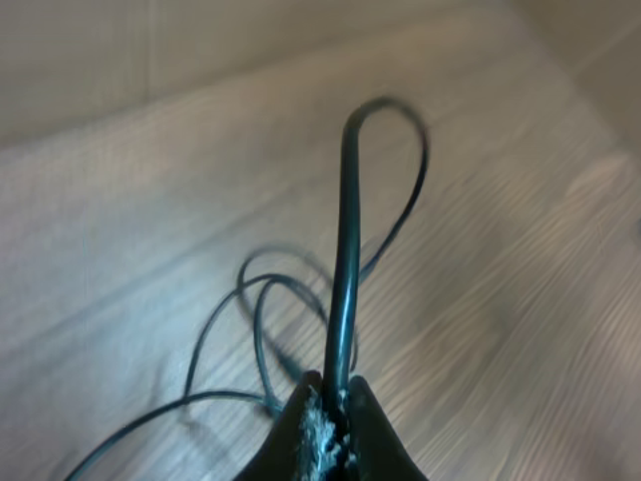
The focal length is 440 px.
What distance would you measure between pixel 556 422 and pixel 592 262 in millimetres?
268

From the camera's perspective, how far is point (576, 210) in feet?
2.23

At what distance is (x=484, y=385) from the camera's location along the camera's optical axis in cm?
49.3

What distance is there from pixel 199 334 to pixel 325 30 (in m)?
0.42

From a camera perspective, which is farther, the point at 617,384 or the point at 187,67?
the point at 617,384

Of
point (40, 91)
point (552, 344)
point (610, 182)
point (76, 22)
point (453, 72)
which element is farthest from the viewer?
point (610, 182)

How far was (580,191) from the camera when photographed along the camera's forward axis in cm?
70.3

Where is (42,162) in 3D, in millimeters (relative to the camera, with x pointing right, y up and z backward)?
(-254, 71, -405)

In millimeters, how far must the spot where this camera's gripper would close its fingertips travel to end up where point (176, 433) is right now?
322

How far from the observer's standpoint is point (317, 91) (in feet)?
1.84

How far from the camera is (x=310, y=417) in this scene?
2.82 inches

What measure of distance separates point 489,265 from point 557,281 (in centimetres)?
12.5

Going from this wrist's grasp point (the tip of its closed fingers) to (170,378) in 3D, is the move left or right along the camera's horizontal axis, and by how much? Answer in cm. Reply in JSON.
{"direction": "left", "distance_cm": 13.2}

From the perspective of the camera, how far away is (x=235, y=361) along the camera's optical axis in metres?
0.40

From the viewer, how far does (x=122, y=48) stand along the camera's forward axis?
1.274ft

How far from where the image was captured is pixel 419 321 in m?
0.49

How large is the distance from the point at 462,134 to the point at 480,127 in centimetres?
4.5

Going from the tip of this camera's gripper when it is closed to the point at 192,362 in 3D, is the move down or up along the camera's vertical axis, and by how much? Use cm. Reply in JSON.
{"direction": "down", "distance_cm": 7.4}

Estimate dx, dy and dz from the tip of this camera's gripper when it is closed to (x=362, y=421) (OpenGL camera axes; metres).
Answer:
(0.003, 0.005, 0.026)

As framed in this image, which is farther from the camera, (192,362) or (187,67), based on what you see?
(187,67)

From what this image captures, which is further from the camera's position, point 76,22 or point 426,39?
point 426,39

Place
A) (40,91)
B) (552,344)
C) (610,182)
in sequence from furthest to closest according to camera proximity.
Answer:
(610,182), (552,344), (40,91)

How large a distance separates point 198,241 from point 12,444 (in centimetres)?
21.1

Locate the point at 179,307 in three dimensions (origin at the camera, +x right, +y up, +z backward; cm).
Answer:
(-12.8, -6.2, -40.2)

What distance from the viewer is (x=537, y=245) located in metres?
0.61

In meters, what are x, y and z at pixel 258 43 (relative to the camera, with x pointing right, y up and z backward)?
(-0.072, 0.229, -0.506)

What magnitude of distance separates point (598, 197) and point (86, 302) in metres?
0.77
